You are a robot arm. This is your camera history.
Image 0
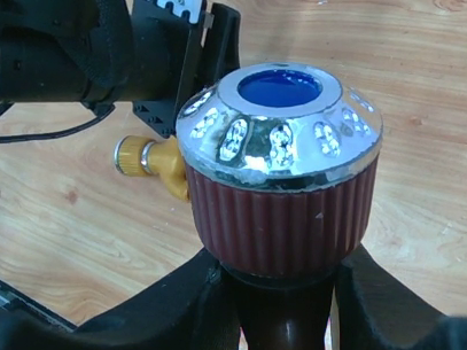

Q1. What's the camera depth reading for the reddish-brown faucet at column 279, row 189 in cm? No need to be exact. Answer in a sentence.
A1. The reddish-brown faucet at column 279, row 189 appears at a camera distance of 8 cm.

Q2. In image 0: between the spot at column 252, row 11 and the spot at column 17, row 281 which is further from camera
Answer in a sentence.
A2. When the spot at column 252, row 11 and the spot at column 17, row 281 are compared by camera distance, the farther is the spot at column 17, row 281.

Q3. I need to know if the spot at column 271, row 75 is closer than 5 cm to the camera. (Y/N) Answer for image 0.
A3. N

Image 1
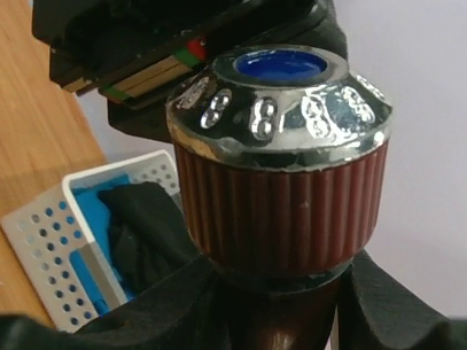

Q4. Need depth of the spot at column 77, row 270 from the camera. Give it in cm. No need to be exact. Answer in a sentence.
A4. The spot at column 77, row 270 is at a depth of 49 cm.

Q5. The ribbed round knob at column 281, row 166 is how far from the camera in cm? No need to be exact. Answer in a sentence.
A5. The image puts the ribbed round knob at column 281, row 166 at a depth of 7 cm.

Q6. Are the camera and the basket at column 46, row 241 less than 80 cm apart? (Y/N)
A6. Y

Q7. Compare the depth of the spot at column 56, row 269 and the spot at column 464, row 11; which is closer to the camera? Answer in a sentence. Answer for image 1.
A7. For the spot at column 56, row 269 versus the spot at column 464, row 11, closer to the camera is the spot at column 56, row 269.

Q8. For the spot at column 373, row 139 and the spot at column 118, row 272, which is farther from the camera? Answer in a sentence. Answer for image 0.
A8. Of the pair the spot at column 373, row 139 and the spot at column 118, row 272, the one farther out is the spot at column 118, row 272.

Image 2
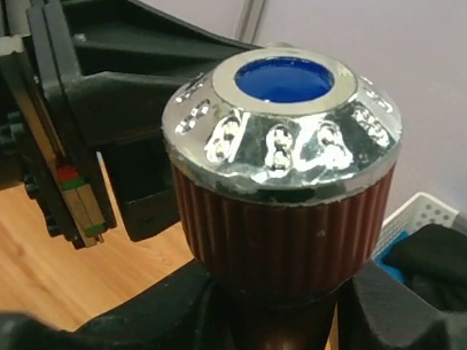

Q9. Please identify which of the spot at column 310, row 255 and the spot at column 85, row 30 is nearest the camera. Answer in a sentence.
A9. Measured from the camera, the closer of the spot at column 310, row 255 and the spot at column 85, row 30 is the spot at column 310, row 255.

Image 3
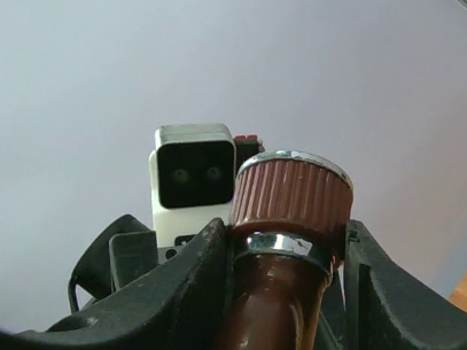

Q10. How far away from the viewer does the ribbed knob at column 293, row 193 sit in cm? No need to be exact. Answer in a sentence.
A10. The estimated depth of the ribbed knob at column 293, row 193 from the camera is 14 cm.

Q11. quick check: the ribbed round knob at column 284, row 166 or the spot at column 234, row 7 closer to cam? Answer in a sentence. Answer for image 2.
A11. Depth-wise, of the ribbed round knob at column 284, row 166 and the spot at column 234, row 7, the nearer is the ribbed round knob at column 284, row 166.

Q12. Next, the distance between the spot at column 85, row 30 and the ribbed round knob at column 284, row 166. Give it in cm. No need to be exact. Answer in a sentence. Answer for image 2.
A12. Going straight from the spot at column 85, row 30 to the ribbed round knob at column 284, row 166 covers 13 cm.

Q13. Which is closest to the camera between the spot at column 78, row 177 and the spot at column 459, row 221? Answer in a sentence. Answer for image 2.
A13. When the spot at column 78, row 177 and the spot at column 459, row 221 are compared by distance to the camera, the closer is the spot at column 78, row 177.

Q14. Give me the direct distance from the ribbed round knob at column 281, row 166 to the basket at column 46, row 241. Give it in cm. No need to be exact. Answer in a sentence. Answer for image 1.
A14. A string stretched from the ribbed round knob at column 281, row 166 to the basket at column 46, row 241 would measure 46 cm.

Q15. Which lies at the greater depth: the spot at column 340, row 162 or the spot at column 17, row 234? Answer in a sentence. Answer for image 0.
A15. Comparing the spot at column 340, row 162 with the spot at column 17, row 234, the object at greater depth is the spot at column 17, row 234.

